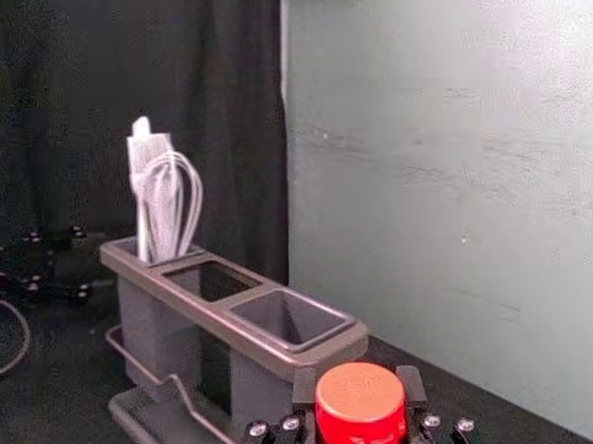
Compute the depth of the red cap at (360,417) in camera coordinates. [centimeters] About 12.5 centimeters from the camera.
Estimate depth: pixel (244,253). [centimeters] I'd estimate 109.3 centimeters.
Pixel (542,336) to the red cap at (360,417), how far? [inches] It comes to 27.5 inches.
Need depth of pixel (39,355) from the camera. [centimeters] That's 52.9 centimeters.
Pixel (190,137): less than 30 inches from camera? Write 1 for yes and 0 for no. 0
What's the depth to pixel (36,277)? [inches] About 18.2 inches.
